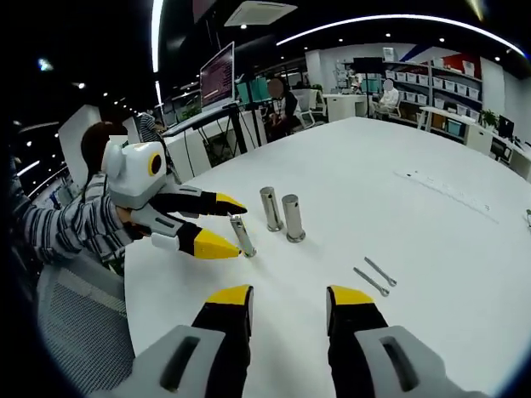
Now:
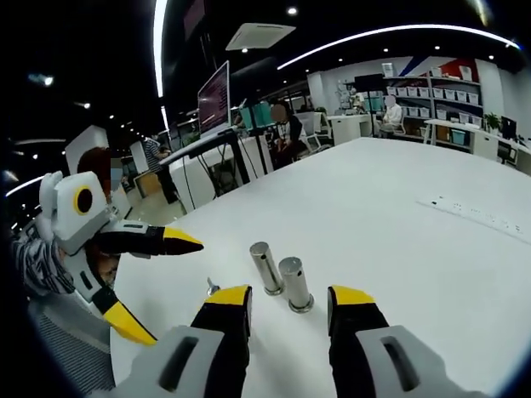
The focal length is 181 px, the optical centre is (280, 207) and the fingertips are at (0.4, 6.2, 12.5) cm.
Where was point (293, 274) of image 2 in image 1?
[292, 204]
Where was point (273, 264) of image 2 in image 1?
[276, 205]
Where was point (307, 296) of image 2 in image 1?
[301, 230]
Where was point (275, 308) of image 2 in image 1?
[275, 241]
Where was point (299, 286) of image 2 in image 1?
[295, 218]
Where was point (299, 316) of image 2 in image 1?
[294, 246]
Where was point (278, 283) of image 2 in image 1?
[279, 222]
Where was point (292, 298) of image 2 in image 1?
[289, 230]
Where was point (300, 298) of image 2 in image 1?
[295, 231]
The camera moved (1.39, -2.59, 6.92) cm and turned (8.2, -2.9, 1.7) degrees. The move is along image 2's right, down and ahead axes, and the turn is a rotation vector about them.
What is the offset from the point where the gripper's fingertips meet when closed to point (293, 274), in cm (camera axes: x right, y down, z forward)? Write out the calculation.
Match in image 1: (292, 204)
Lens distortion: too large to triangulate
Depth: about 13.3 cm
Right of the camera: about 1.1 cm
Down from the camera: about 5.1 cm
Offset = (right, down, depth) - fingertips = (1.1, 5.1, 13.3) - (0.4, 6.2, 12.5) = (0.7, -1.1, 0.8) cm
Would the fingertips close on that exact spot? maybe
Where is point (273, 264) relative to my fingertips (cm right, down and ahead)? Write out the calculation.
Match in image 1: (276, 205)
Lens distortion: too large to triangulate
Depth: about 17.6 cm
Right of the camera: about -0.7 cm
Down from the camera: about 5.8 cm
Offset = (right, down, depth) - fingertips = (-0.7, 5.8, 17.6) - (0.4, 6.2, 12.5) = (-1.1, -0.4, 5.1) cm
Would the fingertips close on that exact spot? no
